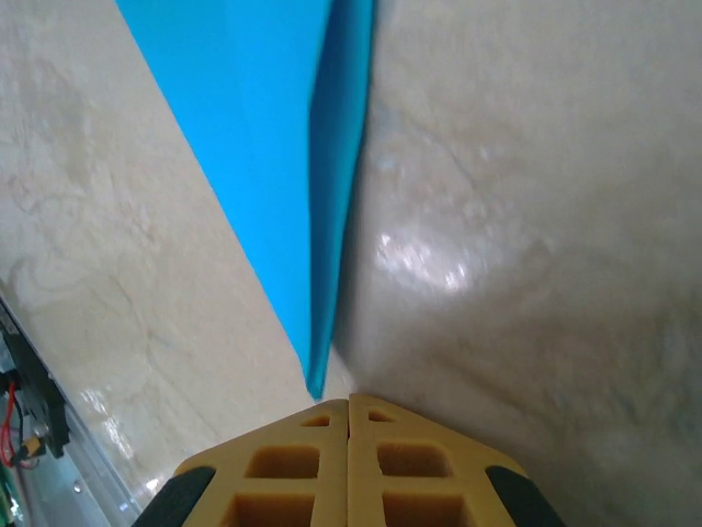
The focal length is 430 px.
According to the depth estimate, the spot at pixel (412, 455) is 3 inches from the camera.
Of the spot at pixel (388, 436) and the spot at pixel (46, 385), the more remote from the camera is the spot at pixel (46, 385).
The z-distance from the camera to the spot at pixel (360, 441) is 3 inches.
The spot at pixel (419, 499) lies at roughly 2 inches from the camera.
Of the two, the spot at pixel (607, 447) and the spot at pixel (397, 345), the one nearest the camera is the spot at pixel (607, 447).
